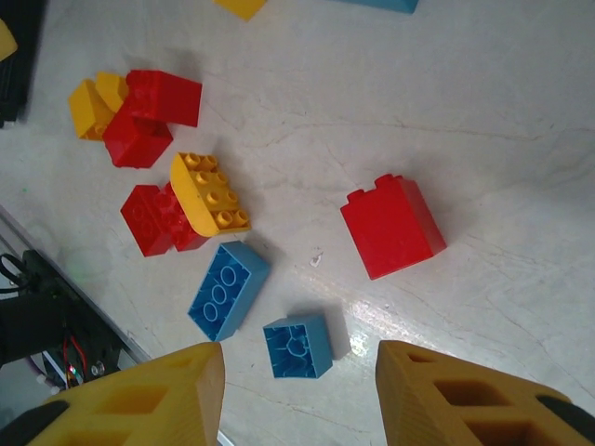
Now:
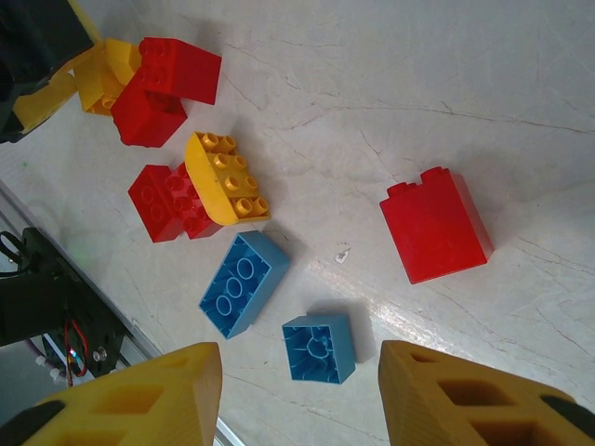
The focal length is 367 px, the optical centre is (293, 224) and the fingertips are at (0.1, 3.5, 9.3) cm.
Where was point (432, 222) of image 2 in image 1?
[384, 223]
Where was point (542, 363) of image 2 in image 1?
[494, 348]
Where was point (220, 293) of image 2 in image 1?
[207, 300]
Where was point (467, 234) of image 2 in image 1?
[415, 232]
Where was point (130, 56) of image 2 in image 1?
[119, 86]
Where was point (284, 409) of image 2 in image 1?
[272, 409]
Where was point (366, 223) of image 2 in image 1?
[336, 228]
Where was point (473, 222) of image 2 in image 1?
[422, 221]
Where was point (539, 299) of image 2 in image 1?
[488, 289]
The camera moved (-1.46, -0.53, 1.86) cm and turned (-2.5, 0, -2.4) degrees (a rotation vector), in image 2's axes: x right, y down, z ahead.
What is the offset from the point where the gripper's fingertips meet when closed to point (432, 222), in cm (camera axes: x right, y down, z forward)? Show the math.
Match in image 1: (384, 223)
Lens distortion: small
With the camera's turn undone = (384, 223) rotated by (2.5, 0, 2.4) degrees = (384, 211)
Disparity in x = 384 - 432 = -48 px
Pixels from centre = 384 - 293 = 91 px
Depth = (focal length × move right - pixels from centre × move ahead) / disparity = (367 × (-1.46) - 91 × 1.86) / (-48) = (-535.82 - 169.26) / (-48) = -705.08 / (-48) = 14.7 cm
Right of the camera = (x - centre x) × depth / focal length = (432 - 293) × 14.7 / 367 = 5.6 cm
Down from the camera = (y - centre y) × depth / focal length = (222 - 224) × 14.7 / 367 = -0.1 cm
Offset = (right, down, depth) - fingertips = (5.6, -0.1, 14.7) - (0.1, 3.5, 9.3) = (5.5, -3.6, 5.4) cm
Would the fingertips close on that exact spot? no
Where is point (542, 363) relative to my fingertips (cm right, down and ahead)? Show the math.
Match in image 1: (494, 348)
Lens distortion: small
With the camera's turn undone = (494, 348) rotated by (2.5, 0, 2.4) degrees = (486, 339)
Disparity in x = 486 - 542 = -56 px
Pixels from centre = 486 - 293 = 193 px
Depth = (focal length × move right - pixels from centre × move ahead) / disparity = (367 × (-1.46) - 193 × 1.86) / (-56) = (-535.82 - 358.98) / (-56) = -894.8 / (-56) = 16.0 cm
Right of the camera ≈ 11.0 cm
Down from the camera ≈ 6.2 cm
Offset = (right, down, depth) - fingertips = (11.0, 6.2, 16.0) - (0.1, 3.5, 9.3) = (10.9, 2.7, 6.7) cm
Would the fingertips close on that exact spot? no
